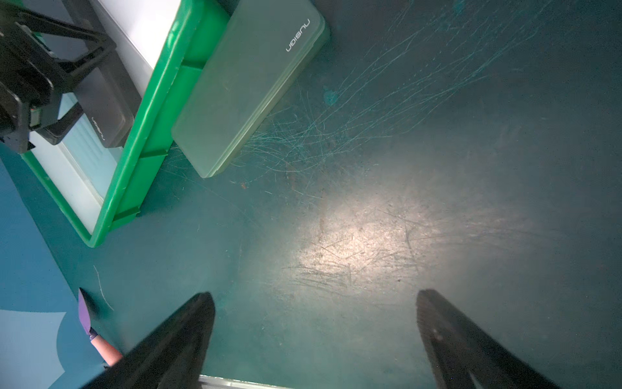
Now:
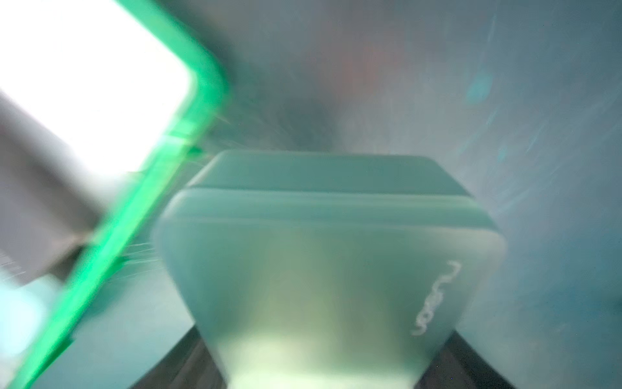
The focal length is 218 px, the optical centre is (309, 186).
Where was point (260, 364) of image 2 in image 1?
moved
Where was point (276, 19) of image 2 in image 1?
out of view
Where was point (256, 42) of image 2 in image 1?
out of view
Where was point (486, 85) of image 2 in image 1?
out of view
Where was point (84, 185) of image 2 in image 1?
[130, 74]
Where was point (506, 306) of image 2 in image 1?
[502, 212]
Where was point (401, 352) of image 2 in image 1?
moved
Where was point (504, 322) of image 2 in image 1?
[503, 238]
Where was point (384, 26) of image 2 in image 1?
out of view
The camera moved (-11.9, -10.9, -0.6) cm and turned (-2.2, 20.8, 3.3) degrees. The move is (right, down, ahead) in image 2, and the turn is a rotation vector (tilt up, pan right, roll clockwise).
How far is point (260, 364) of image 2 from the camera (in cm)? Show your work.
Same point in image 1: it moved, so can't triangulate
Depth by eye ≈ 5.8 cm
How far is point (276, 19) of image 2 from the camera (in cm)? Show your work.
Same point in image 1: out of view, so can't triangulate
Depth by eye ≈ 15.2 cm
